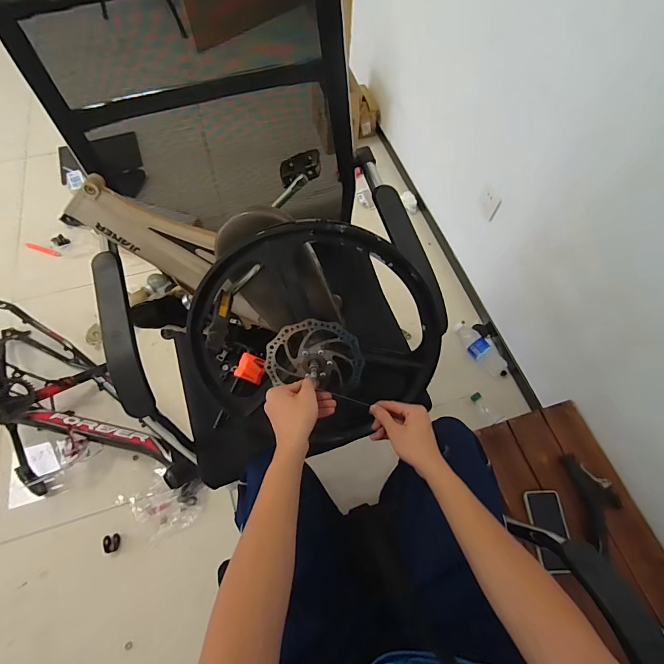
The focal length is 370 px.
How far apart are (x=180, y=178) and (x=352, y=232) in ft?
4.900

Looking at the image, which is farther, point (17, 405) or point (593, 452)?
point (17, 405)

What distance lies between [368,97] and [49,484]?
1.871 m

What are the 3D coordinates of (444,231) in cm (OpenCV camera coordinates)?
(42.5, -38.1, 140.4)

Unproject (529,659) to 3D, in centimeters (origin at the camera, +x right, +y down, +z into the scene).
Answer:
(20.4, 33.8, 38.2)

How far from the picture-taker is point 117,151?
155.1 cm

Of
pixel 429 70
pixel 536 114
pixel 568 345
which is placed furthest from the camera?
pixel 429 70

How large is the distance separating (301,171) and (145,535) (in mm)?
1017

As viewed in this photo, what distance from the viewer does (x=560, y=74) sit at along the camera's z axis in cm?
81.1

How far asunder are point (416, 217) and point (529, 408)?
2.762ft

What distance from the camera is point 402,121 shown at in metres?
1.512

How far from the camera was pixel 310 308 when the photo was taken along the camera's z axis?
0.590m

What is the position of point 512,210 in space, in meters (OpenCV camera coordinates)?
(0.508, -0.344, 1.043)

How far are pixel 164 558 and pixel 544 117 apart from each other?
1.470m

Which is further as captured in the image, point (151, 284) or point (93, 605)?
point (151, 284)

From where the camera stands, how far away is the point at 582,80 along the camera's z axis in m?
0.764

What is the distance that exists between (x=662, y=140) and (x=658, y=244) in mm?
179

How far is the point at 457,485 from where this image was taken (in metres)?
0.493

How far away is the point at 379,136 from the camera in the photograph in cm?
171.5

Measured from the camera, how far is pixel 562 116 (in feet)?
2.713

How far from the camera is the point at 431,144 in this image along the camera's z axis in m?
1.332

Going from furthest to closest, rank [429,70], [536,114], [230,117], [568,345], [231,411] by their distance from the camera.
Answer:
1. [230,117]
2. [429,70]
3. [568,345]
4. [536,114]
5. [231,411]

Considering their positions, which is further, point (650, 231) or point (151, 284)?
point (151, 284)
